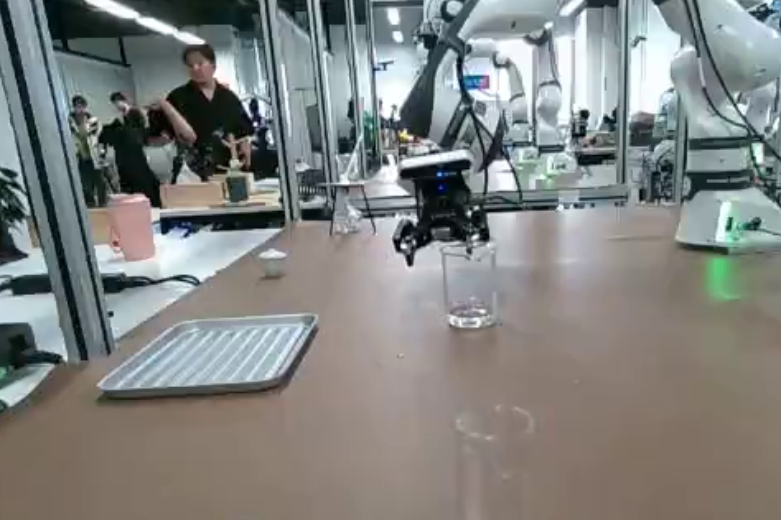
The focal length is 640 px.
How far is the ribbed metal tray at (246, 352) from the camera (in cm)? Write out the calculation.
Physical span ~ 20.5 cm
Edge pixels: (124, 362), (305, 350)
Apparent span = sqrt((305 - 124)**2 + (362 - 350)**2) = 181 px
Distance from the camera = focal length * physical span / apparent span = 640 * 20.5 / 181 = 72.5 cm
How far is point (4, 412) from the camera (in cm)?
63.2
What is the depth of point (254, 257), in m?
1.41
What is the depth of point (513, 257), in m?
1.25
